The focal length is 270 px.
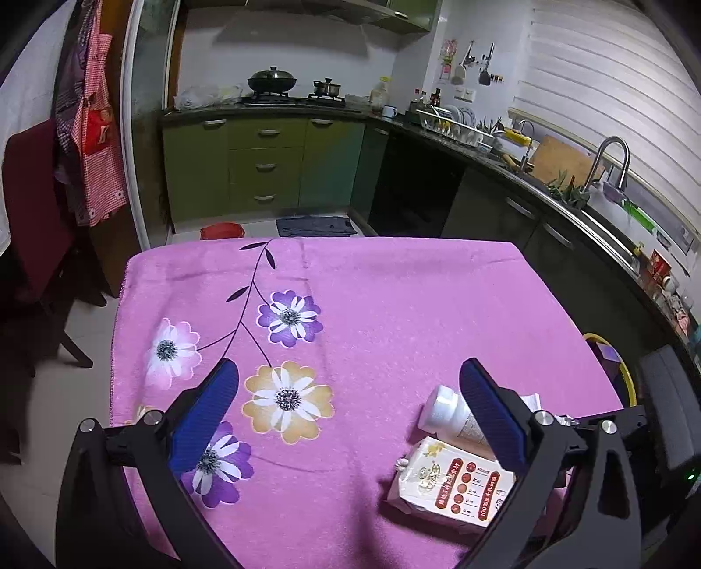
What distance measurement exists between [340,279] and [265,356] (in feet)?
0.414

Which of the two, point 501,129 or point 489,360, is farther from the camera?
point 501,129

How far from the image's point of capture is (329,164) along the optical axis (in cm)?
164.4

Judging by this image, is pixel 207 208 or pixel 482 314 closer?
pixel 482 314

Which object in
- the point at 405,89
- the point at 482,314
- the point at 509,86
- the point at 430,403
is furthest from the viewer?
the point at 405,89

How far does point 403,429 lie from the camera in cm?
19.6

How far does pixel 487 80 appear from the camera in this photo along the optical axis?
116.4 cm

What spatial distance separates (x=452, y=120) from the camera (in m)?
1.212

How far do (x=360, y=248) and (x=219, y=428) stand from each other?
0.862 feet

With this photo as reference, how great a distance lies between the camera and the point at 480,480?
0.444 ft

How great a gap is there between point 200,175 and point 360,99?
140.3 centimetres

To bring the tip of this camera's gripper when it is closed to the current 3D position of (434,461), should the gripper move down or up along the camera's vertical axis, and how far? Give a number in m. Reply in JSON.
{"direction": "down", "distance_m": 0.083}

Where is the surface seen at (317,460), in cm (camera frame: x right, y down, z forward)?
(-2.3, 12.7, 16.7)

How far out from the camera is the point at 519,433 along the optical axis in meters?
0.061

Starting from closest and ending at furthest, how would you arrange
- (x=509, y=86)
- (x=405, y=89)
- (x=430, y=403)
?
(x=430, y=403) < (x=509, y=86) < (x=405, y=89)

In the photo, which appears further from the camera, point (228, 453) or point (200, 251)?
point (200, 251)

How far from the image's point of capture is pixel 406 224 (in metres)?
1.423

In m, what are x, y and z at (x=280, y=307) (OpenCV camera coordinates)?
(-0.069, 0.021, 0.268)

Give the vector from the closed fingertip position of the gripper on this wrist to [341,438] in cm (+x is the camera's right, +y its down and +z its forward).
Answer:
(-0.5, 8.1, 5.4)

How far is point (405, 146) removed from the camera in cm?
128.3

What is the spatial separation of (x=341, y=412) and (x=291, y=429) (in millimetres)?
43

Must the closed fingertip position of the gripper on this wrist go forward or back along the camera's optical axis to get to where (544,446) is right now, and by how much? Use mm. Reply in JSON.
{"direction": "back", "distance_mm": 80}

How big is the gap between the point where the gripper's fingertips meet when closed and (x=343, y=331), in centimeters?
13.2

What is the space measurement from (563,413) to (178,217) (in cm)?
190.7

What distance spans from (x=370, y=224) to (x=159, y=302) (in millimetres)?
1617

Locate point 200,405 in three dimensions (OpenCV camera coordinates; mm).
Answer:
(-51, 41, 77)

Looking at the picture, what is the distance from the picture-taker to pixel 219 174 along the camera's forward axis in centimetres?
137.7
